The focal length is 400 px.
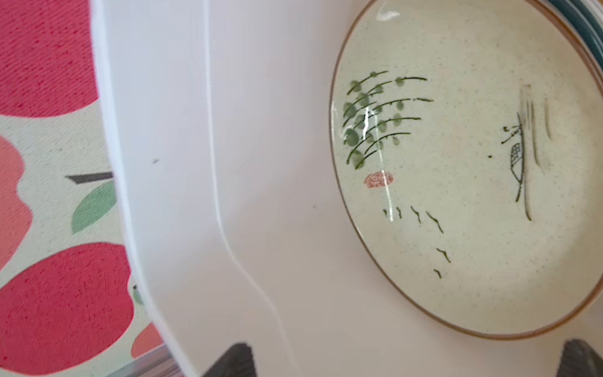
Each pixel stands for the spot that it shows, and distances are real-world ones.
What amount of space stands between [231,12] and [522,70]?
0.528 feet

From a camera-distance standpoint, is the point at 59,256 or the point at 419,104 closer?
the point at 419,104

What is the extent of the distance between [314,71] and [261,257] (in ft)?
0.395

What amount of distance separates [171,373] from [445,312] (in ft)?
1.901

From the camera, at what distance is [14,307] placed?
527 millimetres

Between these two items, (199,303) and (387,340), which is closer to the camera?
(387,340)

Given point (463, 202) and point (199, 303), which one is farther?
point (199, 303)

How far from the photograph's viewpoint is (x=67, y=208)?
48.8cm

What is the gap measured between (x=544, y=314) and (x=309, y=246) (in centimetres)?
15.7

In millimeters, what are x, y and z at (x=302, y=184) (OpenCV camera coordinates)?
(4, -4, 316)

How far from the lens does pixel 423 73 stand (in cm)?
20.8

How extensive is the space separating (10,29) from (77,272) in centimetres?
26.6

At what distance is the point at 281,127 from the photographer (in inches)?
11.35

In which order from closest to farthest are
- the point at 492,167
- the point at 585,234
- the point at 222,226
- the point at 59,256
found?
1. the point at 585,234
2. the point at 492,167
3. the point at 222,226
4. the point at 59,256

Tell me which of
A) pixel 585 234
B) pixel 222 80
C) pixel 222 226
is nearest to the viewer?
pixel 585 234

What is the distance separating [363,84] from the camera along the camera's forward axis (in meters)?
0.243

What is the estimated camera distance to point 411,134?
23.1cm

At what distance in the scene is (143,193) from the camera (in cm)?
26.3

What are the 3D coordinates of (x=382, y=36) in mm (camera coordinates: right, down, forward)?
(45, -80, 217)

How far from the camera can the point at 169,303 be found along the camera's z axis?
259mm

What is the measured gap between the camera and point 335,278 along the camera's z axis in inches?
10.66

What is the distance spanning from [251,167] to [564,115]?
200 millimetres

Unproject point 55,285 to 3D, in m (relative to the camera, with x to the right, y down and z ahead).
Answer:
(-0.253, 0.093, 0.538)
